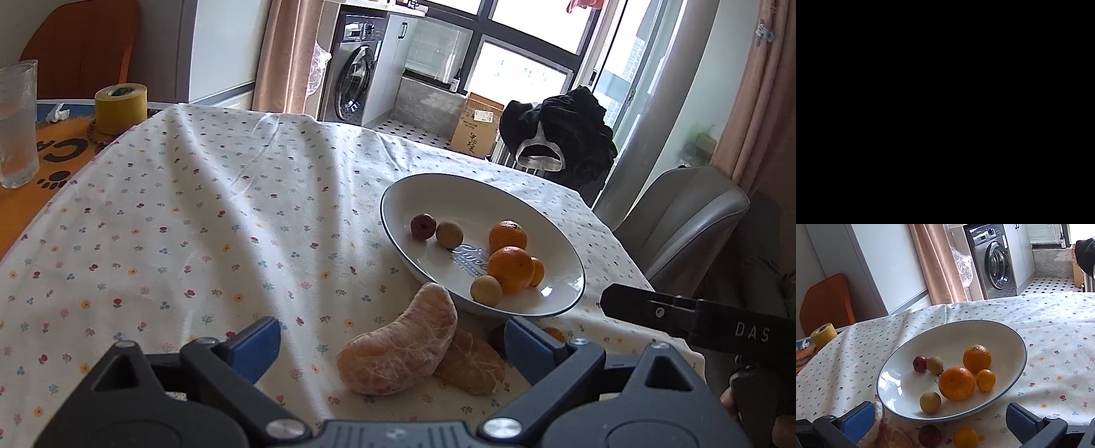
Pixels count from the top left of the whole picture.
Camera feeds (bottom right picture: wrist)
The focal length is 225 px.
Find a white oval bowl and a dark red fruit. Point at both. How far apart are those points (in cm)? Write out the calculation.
White oval bowl: at (957, 336), depth: about 37.6 cm
Dark red fruit: at (929, 435), depth: about 23.4 cm
Offset in the image plane: about 12.5 cm
Depth offset = 37.6 - 23.4 = 14.2 cm
Total distance = sqrt(offset in the image plane^2 + depth offset^2) = sqrt(12.5^2 + 14.2^2) = 18.9 cm
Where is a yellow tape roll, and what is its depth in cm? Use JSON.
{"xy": [824, 334], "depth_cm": 61.1}
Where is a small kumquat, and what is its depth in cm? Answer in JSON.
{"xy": [965, 438], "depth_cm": 21.5}
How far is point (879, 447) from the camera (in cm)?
24.4
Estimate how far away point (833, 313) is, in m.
1.178
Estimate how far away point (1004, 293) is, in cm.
198.2
